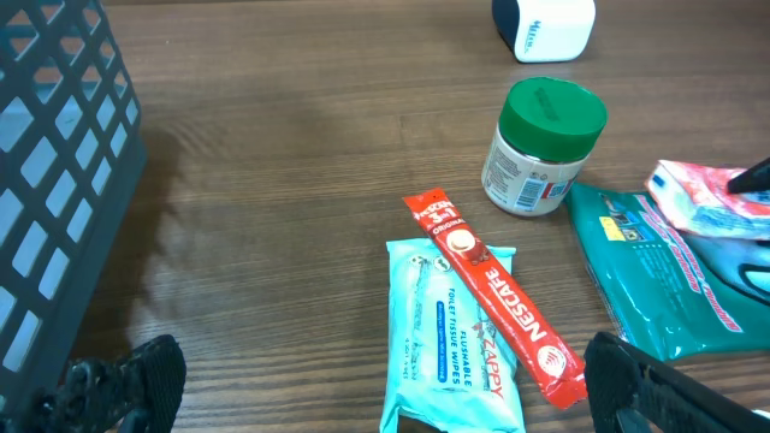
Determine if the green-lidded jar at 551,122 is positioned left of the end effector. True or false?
false
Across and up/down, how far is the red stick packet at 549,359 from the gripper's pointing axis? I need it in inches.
3.3 to the right; 3.2 down
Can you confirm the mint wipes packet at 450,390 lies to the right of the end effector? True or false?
true
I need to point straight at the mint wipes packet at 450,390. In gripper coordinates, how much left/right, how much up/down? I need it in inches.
1.2 to the right; 3.4 down
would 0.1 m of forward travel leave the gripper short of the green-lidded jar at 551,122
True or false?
true
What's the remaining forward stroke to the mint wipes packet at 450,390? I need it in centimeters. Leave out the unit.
6.2
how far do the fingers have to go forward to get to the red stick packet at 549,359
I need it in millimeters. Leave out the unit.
77
